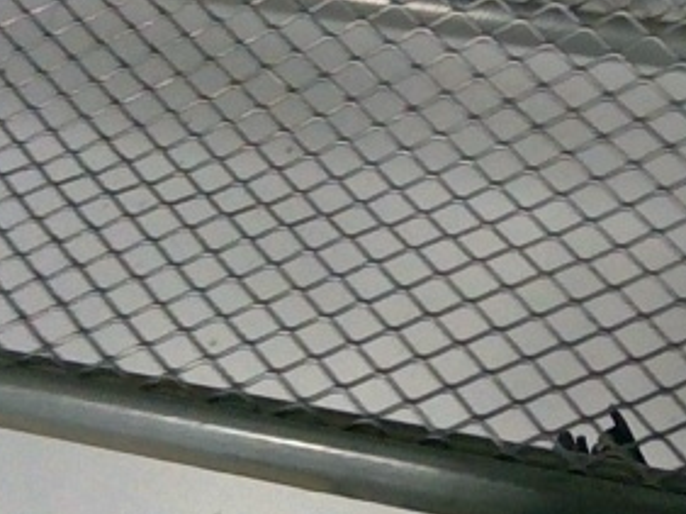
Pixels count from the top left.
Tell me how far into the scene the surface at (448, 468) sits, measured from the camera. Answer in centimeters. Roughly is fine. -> 8 centimeters
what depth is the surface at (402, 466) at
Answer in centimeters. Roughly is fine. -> 8 centimeters
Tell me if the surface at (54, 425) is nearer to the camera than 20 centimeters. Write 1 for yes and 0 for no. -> 1
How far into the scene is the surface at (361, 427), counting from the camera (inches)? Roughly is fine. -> 3 inches
